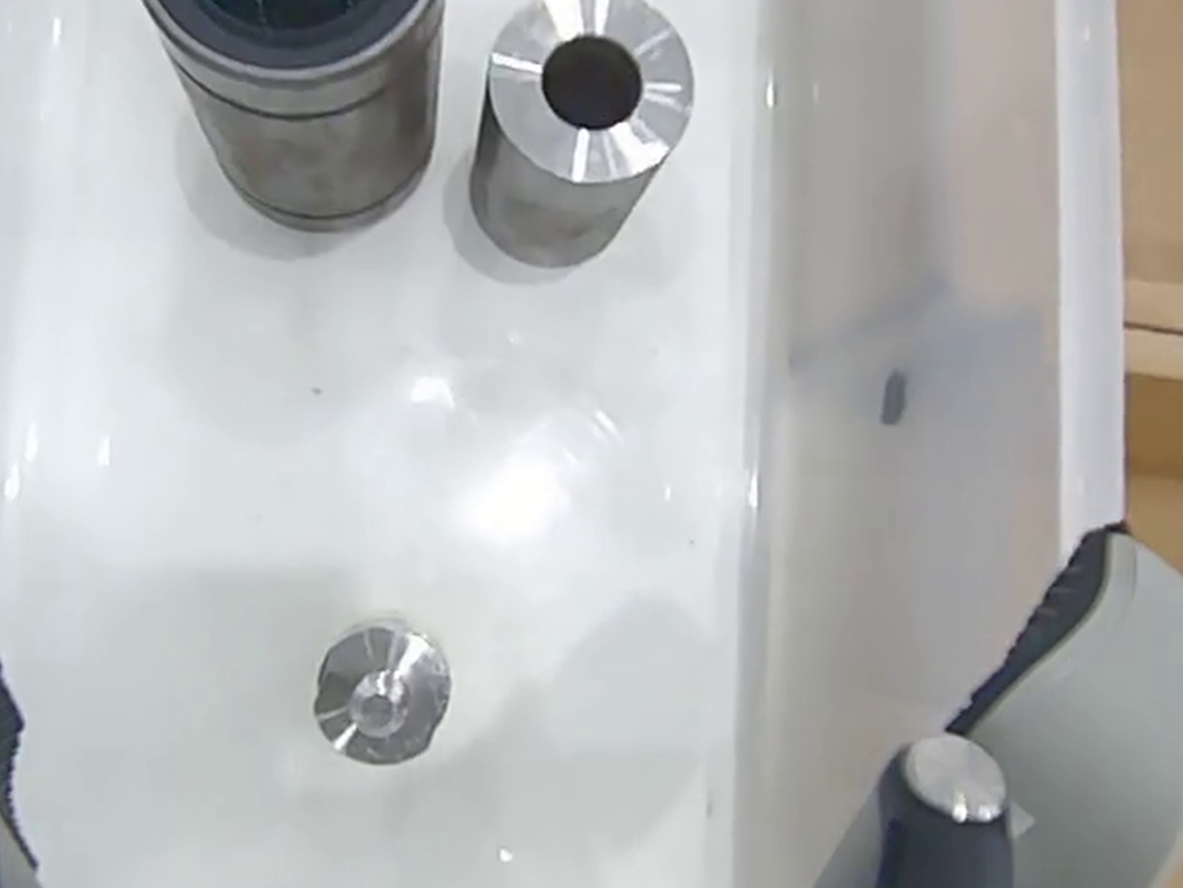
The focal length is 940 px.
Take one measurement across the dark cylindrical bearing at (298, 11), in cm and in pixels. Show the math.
Real size ≈ 4.7 cm
Endpoints: (149, 11), (440, 11)
Size in the image = 440 - 149 = 291 px
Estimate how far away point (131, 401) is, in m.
0.214
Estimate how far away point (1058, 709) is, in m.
0.087
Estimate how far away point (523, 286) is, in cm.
22.1
